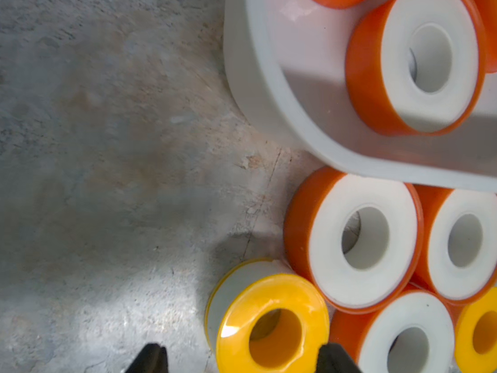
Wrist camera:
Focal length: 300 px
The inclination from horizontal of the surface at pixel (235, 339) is 8 deg.
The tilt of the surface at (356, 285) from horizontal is 7 deg.
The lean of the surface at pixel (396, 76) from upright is 84 deg.
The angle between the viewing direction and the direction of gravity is 23 deg.
